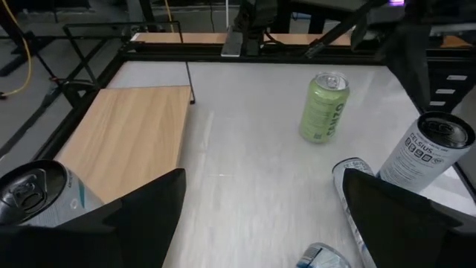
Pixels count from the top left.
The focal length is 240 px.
Side offset from my fingertips to the green can? Answer in inches.
right: 5

How much farther forward along the gripper's axis is the green can than the fingertips? Answer in inches.
11

From the jaws, how far left or right is the label at <420, 159>? Answer in inches.
right: 8

